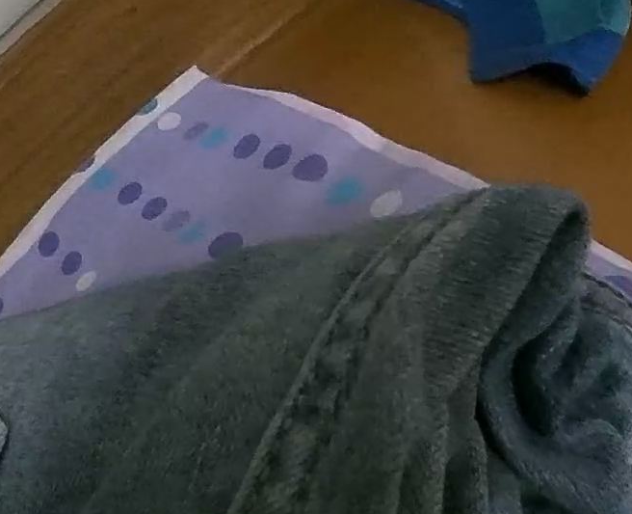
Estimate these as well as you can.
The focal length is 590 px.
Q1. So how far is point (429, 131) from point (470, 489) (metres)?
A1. 0.164

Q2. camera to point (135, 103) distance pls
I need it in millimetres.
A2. 327

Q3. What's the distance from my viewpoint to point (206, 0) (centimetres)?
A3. 33.3

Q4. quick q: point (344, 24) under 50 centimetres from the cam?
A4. yes

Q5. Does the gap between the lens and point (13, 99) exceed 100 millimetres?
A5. yes

